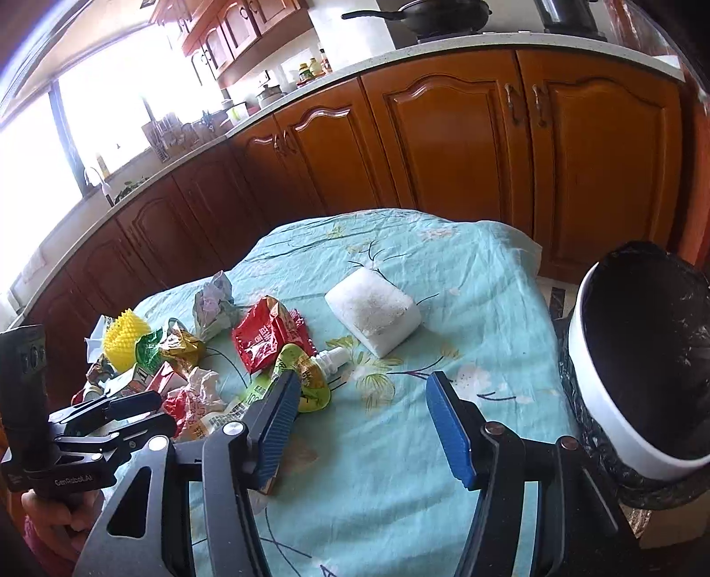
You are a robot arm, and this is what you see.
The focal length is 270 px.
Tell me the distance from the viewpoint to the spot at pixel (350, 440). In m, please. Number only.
0.168
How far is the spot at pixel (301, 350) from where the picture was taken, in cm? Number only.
22.0
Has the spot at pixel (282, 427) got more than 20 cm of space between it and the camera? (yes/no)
No.
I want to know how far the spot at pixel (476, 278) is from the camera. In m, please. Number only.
0.242
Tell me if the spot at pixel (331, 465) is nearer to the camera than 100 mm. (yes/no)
No.
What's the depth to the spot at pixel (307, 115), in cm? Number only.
80.6
